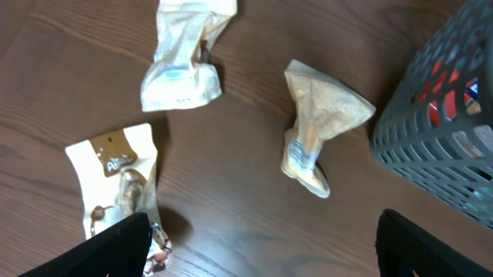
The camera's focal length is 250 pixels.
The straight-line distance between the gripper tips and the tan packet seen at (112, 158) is 0.360 metres.
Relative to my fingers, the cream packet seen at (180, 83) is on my left.
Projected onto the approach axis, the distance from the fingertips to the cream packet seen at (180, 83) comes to 0.301 metres.
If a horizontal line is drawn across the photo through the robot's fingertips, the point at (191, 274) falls below it.
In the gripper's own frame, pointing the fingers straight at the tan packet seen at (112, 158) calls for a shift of 0.211 metres to the left and 0.125 metres down.
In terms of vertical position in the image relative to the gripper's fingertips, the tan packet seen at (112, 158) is further up.
